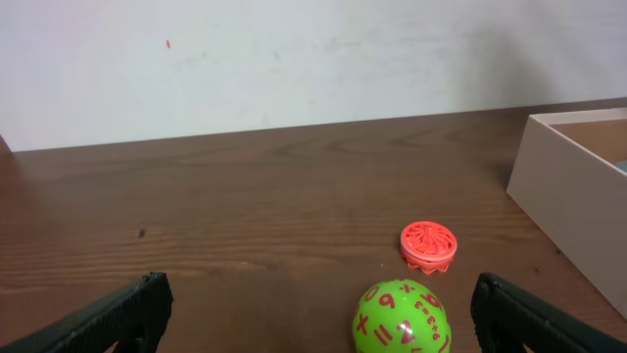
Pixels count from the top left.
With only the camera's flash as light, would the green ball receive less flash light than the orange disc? no
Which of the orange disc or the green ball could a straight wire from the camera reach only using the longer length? the orange disc
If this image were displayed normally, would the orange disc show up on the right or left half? right
